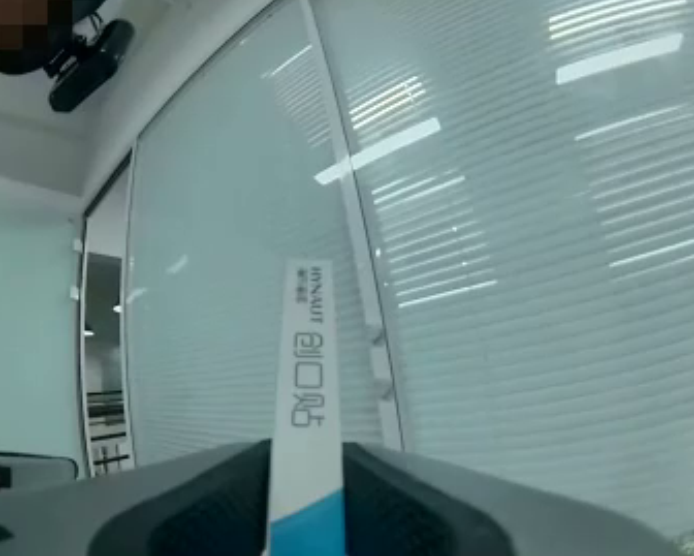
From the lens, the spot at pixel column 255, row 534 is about 86 mm away.
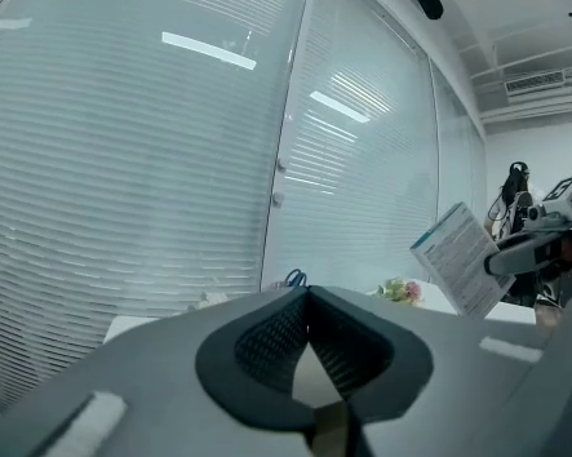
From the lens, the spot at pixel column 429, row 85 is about 917 mm away.
